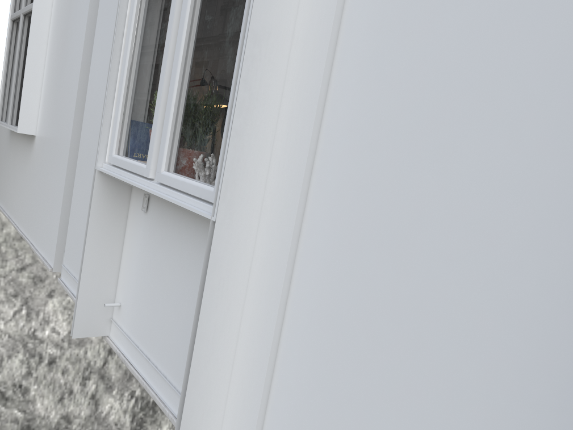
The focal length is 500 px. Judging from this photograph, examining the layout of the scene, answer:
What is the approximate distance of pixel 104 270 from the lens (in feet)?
7.71

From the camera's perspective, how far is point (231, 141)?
1375 millimetres

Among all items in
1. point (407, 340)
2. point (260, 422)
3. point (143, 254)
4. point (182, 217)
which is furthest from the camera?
point (143, 254)

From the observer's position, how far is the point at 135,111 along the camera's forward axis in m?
2.08

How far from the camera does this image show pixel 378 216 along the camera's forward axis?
3.83 ft

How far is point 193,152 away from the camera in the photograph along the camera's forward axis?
165 centimetres

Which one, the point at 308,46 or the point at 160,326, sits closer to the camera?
the point at 308,46

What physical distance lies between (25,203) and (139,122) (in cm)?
255

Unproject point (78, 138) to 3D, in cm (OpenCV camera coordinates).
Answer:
(-133, -49, 323)

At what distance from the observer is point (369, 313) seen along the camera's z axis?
117cm

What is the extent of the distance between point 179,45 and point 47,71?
2.58 metres

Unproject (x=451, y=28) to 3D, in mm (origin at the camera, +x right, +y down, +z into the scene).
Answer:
(345, -389, 1048)

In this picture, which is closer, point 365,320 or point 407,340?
point 407,340

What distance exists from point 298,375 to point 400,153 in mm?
645

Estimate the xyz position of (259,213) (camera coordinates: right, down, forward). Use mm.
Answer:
(-79, -5, 1484)

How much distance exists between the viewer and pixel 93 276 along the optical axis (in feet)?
7.62

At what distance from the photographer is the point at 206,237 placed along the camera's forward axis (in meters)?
1.78

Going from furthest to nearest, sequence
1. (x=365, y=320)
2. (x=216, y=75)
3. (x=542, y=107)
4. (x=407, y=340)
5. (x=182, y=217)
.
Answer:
(x=182, y=217)
(x=216, y=75)
(x=365, y=320)
(x=407, y=340)
(x=542, y=107)

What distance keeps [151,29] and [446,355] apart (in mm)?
1672

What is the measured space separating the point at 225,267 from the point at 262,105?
47cm

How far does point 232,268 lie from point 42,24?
334 centimetres

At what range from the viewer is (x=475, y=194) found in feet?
3.21

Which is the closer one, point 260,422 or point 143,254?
point 260,422
